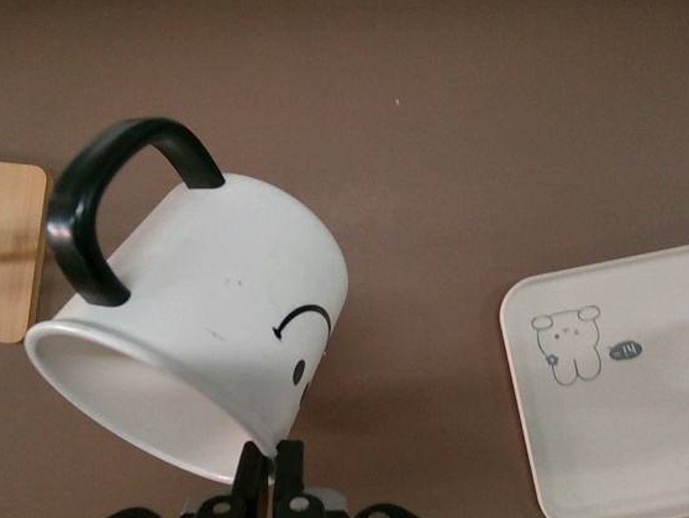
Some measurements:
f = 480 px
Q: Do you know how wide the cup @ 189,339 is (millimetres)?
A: 95 millimetres
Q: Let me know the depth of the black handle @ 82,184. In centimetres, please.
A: Around 11.5 centimetres.
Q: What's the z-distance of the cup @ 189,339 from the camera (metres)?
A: 0.134 metres.
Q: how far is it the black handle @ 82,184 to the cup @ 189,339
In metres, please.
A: My estimate is 0.049 metres.
